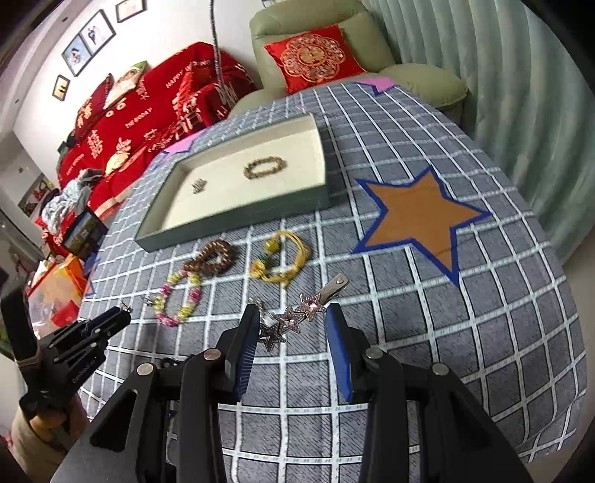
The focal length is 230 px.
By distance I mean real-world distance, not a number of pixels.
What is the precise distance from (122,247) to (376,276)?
444 mm

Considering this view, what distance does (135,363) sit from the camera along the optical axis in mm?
208

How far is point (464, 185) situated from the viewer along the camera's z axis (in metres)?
0.203

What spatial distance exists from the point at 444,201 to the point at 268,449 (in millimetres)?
285

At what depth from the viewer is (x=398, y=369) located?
0.205ft

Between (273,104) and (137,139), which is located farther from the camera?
(137,139)

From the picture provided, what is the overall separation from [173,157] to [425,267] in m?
0.646

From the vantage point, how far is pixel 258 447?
0.130 m

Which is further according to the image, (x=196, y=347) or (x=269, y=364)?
(x=196, y=347)

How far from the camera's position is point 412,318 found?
154 mm

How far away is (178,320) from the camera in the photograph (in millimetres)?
221

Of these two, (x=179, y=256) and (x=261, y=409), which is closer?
(x=261, y=409)

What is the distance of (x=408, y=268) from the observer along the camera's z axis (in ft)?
0.583

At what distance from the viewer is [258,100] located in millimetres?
789

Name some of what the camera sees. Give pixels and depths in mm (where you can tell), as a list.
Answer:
- curtain (502, 74)
- star hair clip (298, 316): 128 mm
- green armchair (357, 48)

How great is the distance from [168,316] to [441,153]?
0.407 meters

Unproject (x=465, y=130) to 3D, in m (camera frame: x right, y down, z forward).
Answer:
(0.722, -0.513, 0.640)

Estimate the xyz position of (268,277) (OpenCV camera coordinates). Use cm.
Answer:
(-2.2, 2.2, 21.8)
